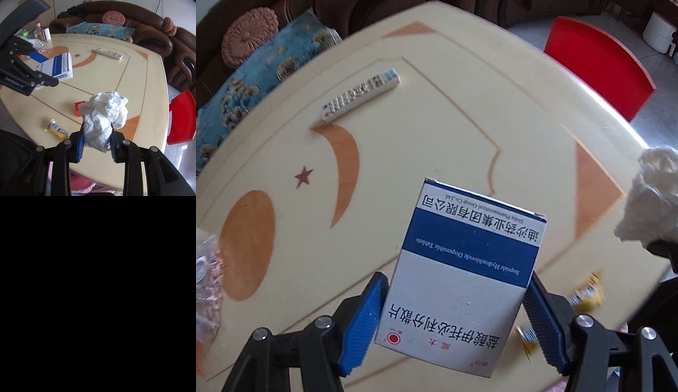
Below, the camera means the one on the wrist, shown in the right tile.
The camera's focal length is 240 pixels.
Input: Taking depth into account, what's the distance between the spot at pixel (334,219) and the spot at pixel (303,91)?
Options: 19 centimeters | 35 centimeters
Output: 35 centimeters
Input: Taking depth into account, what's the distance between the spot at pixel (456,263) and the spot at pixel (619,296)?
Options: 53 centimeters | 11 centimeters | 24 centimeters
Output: 24 centimeters
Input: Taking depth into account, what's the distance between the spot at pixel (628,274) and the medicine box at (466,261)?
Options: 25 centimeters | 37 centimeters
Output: 25 centimeters
